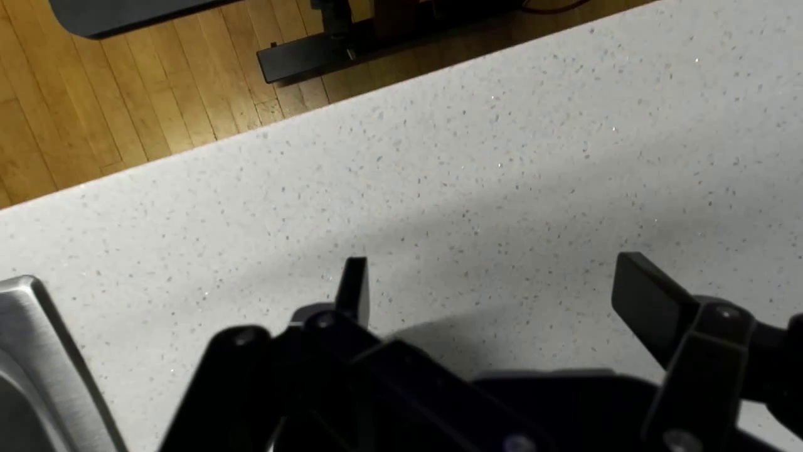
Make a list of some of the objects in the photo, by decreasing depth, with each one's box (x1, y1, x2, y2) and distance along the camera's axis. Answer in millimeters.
1. black metal stand: [257, 0, 521, 83], 1027 mm
2. stainless steel sink: [0, 276, 125, 452], 311 mm

